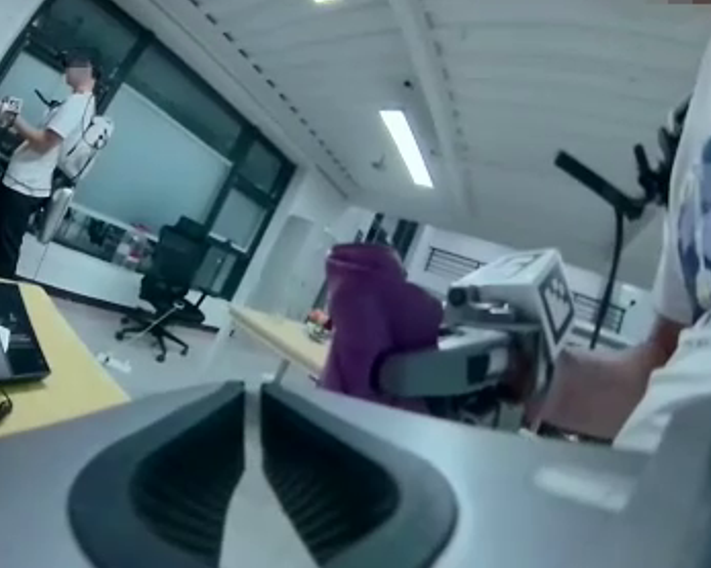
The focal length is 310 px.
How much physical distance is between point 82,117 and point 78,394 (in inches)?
57.16

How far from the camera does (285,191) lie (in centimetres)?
407.1

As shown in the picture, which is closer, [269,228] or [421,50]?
[421,50]

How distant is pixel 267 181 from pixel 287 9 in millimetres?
2326

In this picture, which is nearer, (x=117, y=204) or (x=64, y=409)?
(x=64, y=409)

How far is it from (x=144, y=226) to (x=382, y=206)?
341.6cm

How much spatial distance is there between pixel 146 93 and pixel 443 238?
718.9 centimetres

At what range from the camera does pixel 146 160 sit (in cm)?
231.2

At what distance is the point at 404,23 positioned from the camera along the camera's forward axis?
1.486 m

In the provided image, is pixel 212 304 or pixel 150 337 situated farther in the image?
pixel 212 304

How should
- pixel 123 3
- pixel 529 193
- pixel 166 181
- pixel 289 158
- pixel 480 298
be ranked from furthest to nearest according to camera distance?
pixel 289 158 > pixel 529 193 > pixel 166 181 > pixel 123 3 > pixel 480 298

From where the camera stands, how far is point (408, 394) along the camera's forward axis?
199mm

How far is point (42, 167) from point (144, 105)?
1700 mm

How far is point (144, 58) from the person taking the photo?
6.255ft

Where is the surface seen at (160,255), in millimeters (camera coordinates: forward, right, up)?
(2264, -1639, 213)

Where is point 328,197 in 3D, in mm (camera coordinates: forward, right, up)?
(4587, -367, 1299)

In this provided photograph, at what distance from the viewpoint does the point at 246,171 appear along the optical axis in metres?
3.464

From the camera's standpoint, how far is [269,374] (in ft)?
10.288

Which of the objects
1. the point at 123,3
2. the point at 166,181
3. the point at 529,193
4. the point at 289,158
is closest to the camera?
the point at 123,3

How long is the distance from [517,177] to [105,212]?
3990 millimetres

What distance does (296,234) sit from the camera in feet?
12.517

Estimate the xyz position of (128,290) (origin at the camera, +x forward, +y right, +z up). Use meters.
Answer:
(2.481, -2.187, -0.129)

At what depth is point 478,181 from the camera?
131.45 inches
